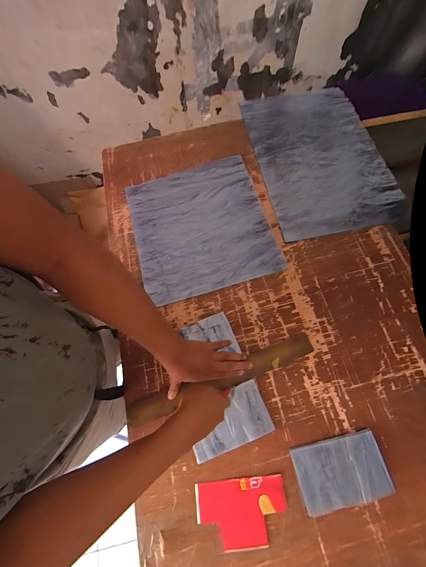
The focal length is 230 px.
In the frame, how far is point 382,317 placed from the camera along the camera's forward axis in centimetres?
55.5

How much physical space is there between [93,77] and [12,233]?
1057 mm

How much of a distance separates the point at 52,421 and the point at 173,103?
1262mm

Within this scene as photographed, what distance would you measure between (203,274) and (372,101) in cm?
145.1

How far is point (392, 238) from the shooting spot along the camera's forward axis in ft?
2.073

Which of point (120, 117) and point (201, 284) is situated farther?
point (120, 117)

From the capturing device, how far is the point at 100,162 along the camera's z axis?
122.2 centimetres

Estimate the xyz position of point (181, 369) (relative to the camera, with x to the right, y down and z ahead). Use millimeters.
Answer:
(-59, 160, 427)

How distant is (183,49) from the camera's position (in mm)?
862

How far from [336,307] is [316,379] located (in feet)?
0.586

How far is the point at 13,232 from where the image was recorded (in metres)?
0.215

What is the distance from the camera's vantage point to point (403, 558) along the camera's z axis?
1.345 feet

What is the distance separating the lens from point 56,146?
1.100 meters

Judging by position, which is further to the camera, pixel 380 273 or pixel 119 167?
pixel 119 167

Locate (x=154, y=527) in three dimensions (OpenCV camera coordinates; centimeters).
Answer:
(-11.3, 47.0, 44.0)

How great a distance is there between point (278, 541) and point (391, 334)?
0.480 meters

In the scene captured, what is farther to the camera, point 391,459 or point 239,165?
point 239,165

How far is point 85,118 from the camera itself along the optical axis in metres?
1.018

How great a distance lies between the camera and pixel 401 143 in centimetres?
80.5

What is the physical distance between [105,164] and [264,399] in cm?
84.8

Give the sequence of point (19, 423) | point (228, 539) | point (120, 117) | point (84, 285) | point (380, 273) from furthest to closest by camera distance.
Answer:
point (120, 117)
point (380, 273)
point (228, 539)
point (84, 285)
point (19, 423)

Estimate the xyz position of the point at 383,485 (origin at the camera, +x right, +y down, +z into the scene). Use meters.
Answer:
(0.320, 0.379, 0.430)

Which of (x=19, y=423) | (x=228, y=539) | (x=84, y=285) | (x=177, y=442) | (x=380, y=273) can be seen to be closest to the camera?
(x=19, y=423)
